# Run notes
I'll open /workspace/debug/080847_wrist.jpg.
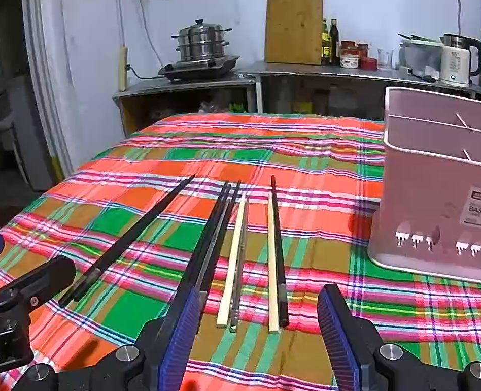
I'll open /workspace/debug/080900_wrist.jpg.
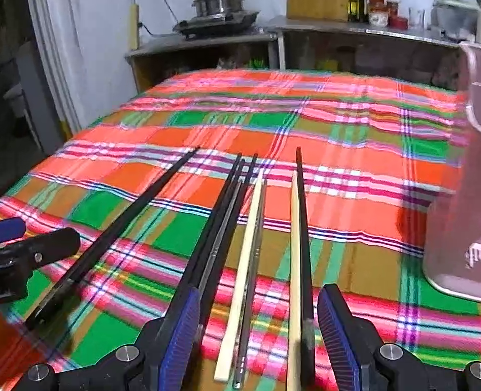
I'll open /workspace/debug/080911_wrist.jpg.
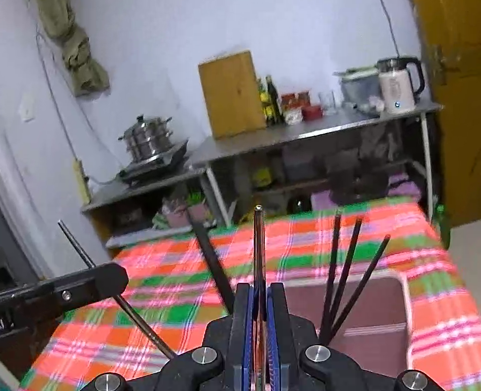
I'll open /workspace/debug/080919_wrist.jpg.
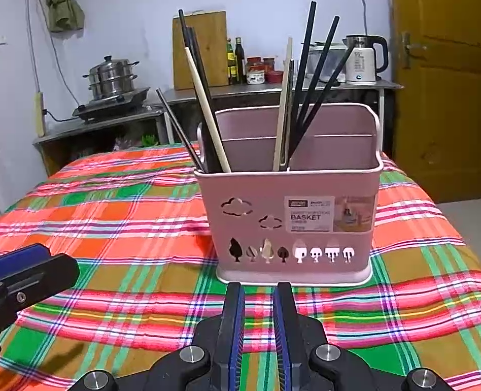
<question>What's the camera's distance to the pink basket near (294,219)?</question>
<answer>24.0 cm.</answer>
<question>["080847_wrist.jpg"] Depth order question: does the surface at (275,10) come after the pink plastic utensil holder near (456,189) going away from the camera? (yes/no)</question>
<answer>Yes.</answer>
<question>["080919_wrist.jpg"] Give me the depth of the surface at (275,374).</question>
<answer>18.3 cm.</answer>
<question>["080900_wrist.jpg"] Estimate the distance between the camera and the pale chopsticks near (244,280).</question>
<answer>19.6 cm.</answer>
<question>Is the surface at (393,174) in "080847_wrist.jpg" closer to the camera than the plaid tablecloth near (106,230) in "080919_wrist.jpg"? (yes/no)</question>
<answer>Yes.</answer>
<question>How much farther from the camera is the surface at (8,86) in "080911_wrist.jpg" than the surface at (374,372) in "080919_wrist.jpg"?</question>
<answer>106.4 cm.</answer>
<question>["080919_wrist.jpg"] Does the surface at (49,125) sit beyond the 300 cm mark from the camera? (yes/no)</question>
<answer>No.</answer>
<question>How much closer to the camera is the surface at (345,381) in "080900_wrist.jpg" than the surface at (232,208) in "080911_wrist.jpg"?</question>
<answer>153.9 cm.</answer>
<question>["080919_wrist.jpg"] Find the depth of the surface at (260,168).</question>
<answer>27.1 cm.</answer>
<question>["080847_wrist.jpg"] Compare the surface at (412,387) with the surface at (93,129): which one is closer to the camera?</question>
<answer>The surface at (412,387).</answer>
